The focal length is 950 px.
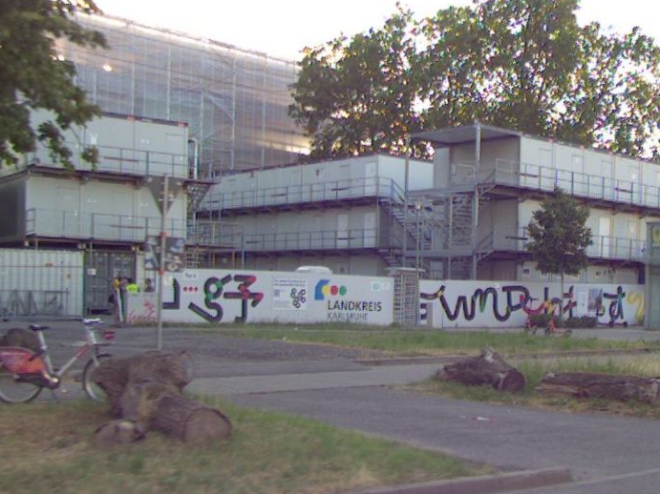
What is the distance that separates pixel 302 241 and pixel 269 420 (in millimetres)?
49761

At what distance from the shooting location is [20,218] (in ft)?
135

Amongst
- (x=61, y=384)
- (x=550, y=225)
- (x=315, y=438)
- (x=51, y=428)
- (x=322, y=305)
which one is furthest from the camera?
(x=550, y=225)

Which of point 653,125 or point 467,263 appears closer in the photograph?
point 467,263

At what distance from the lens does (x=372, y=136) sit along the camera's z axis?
216 ft

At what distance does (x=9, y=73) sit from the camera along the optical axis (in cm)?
947

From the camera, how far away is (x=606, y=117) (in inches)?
2369

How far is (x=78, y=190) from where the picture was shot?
4202 centimetres

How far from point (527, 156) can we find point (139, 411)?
3712 cm

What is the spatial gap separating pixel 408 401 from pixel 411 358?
5.96 meters

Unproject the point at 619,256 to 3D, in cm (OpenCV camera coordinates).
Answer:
(1494, 46, 4793)

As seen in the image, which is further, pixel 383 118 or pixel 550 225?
pixel 383 118

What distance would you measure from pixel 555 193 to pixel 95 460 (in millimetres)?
39723

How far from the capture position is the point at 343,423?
1113cm

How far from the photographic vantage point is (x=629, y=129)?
60.5 metres

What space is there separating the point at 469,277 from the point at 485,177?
266 inches

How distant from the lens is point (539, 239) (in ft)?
132

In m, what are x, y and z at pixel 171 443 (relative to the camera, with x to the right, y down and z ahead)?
(-1.45, 1.76, 8.81)

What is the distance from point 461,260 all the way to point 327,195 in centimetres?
1534

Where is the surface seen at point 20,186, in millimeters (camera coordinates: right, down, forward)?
(-12999, -2411, 41320)

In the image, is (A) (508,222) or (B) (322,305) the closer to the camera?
(B) (322,305)

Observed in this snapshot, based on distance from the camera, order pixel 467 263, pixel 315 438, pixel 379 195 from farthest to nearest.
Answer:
pixel 379 195 > pixel 467 263 > pixel 315 438

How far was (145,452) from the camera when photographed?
856cm
